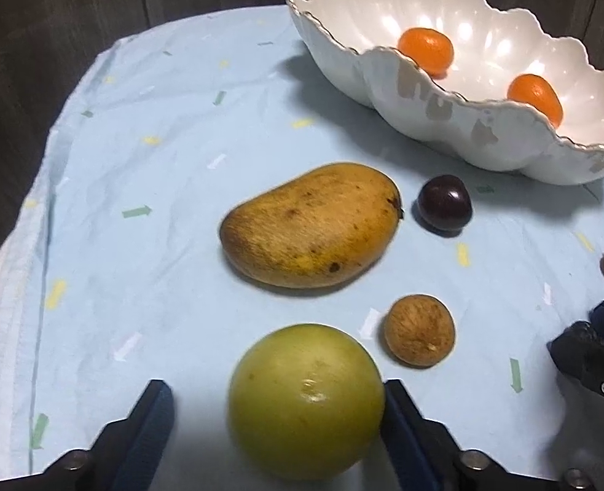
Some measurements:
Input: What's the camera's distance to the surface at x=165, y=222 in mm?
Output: 171
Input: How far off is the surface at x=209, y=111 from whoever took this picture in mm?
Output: 232
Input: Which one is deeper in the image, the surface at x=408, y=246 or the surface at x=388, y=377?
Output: surface at x=408, y=246
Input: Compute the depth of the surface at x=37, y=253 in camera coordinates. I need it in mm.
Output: 153
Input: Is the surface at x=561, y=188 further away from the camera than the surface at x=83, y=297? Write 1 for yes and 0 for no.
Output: 1
